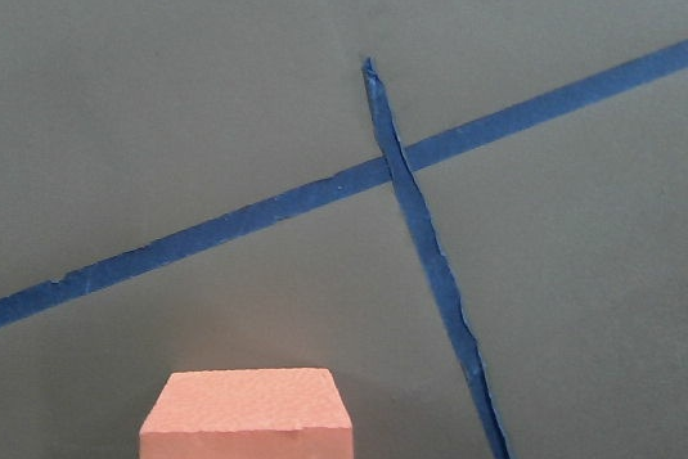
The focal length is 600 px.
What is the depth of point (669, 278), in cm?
22.6
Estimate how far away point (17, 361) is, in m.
0.222
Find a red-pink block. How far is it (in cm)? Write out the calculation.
Pixel: (232, 440)
Edges: (139, 439), (351, 439)
Span in the image = 351 - 139 = 212 px
True span: about 5.8 cm
Distance from the camera = focal length * true span / span in the image = 600 * 5.8 / 212 = 16.4 cm
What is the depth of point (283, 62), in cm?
22.2
